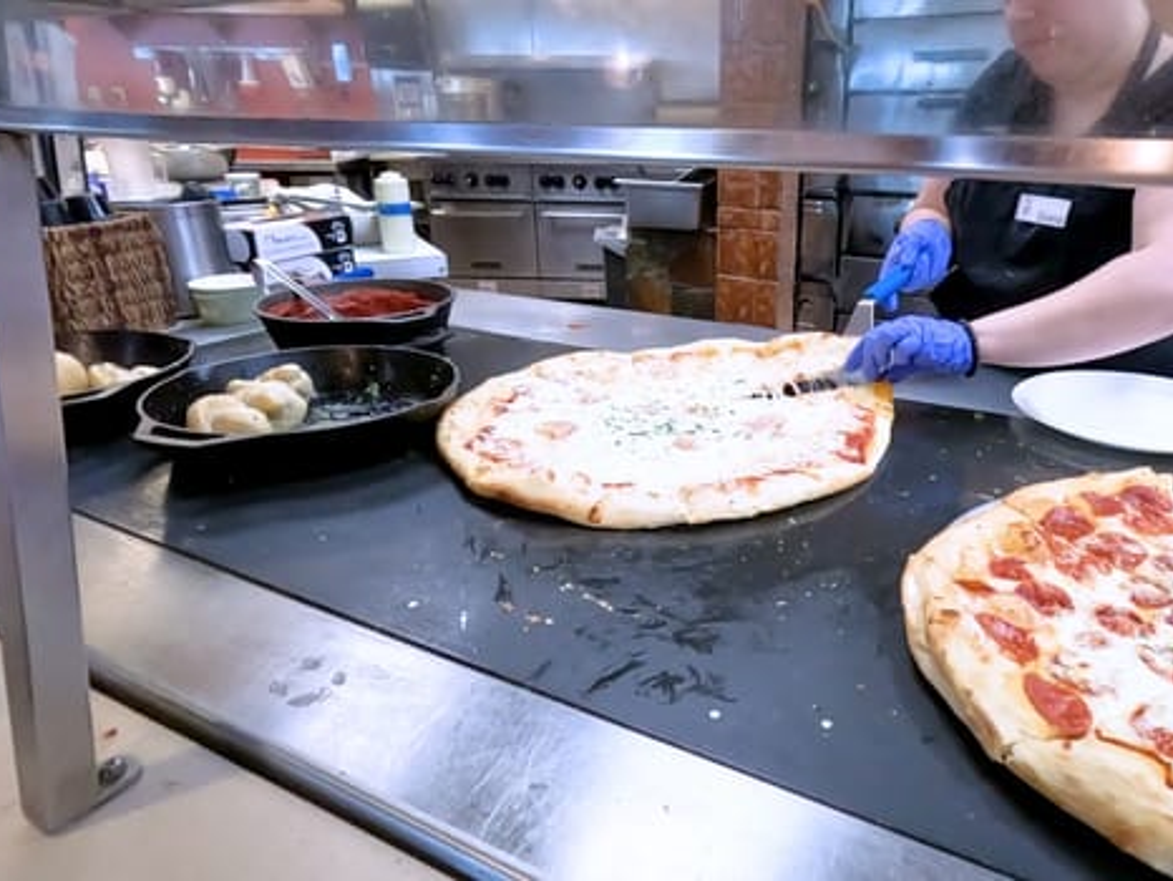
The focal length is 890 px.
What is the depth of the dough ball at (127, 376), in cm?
119.9
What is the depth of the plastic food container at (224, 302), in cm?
170.4
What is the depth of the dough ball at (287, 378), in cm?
118.9
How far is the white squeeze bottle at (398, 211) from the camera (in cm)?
252.3
